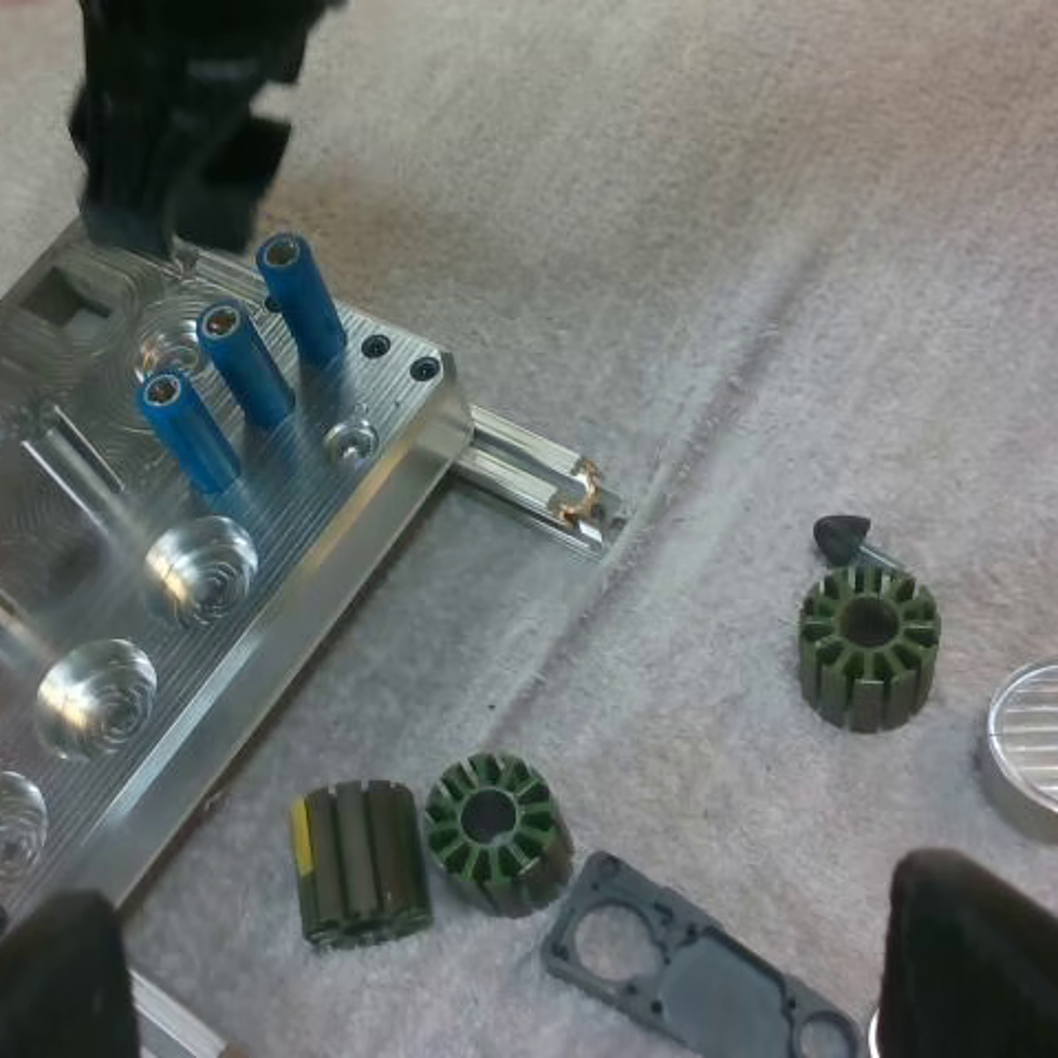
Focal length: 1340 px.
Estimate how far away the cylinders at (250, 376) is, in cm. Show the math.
True size ≈ 4.4 cm
Endpoints: (212, 307), (278, 424)
Size in the image = sqrt((278 - 212)^2 + (424 - 307)^2) = 134 px
Distance from the camera = focal length * true size / size in the image = 1340 * 4.4 / 134 = 44.0 cm
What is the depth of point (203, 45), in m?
0.29
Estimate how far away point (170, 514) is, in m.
0.44
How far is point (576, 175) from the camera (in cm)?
54.4
